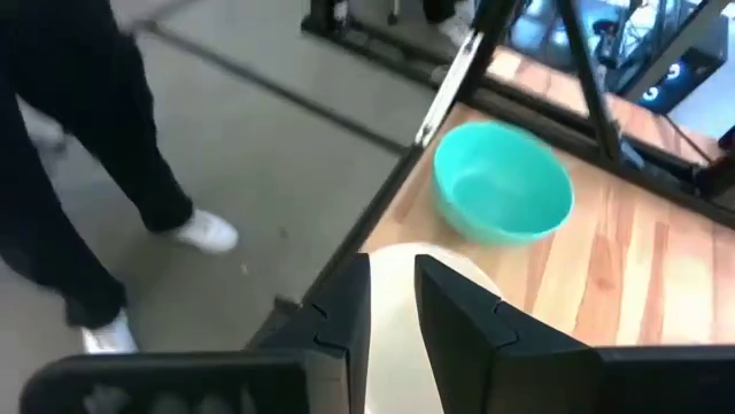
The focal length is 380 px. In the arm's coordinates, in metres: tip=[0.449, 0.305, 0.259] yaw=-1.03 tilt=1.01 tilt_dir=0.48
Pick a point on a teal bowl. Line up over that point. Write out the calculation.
Teal bowl: at (503, 183)
Going straight down, the gripper lands at: (350, 412)
Offset right in the image ≈ 0.171 m
Offset up in the image ≈ 0.234 m
Image right, in the arm's axes = (cos(yaw), sin(yaw)) = (cos(-1.03), sin(-1.03)) = (0.515, -0.857)
Image up, in the arm's axes = (-sin(yaw), cos(yaw)) = (0.857, 0.515)
Move = offset right × image right + offset up × image up = 0.171 × (0.515, -0.857) + 0.234 × (0.857, 0.515) = (0.289, -0.026) m
New position = tip + move = (0.449, 0.305) + (0.289, -0.026) = (0.738, 0.279) m
Distance to move = √(0.289² + (-0.026)²) = 0.290 m
Lined up before the move (within 0.02 m)? 0.290 ≥ 0.02, so no
